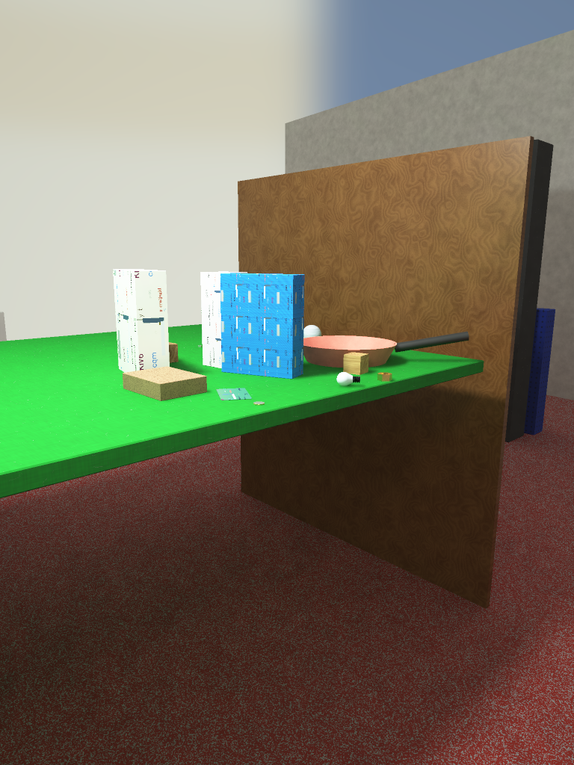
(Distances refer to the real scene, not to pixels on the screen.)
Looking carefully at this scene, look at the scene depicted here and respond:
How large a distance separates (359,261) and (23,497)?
167.8 cm

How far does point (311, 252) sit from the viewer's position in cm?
189.5

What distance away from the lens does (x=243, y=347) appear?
116.5cm

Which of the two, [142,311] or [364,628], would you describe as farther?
[364,628]

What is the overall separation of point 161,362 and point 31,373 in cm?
29.5

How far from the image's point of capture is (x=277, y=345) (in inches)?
44.50

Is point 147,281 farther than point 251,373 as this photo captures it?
No

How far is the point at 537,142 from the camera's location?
8.979 ft

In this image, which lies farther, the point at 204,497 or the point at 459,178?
the point at 204,497

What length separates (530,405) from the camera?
10.467 ft

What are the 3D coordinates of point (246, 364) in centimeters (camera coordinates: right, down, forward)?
(-8.6, -3.7, 117.0)

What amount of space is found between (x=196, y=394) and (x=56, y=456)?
1.140 ft

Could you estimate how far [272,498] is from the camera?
2240 millimetres

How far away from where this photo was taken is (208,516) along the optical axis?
2.16 meters

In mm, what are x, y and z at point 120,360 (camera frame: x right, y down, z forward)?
(-359, -48, 1200)

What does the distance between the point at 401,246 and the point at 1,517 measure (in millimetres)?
1778

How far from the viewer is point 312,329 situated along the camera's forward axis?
1.57 meters
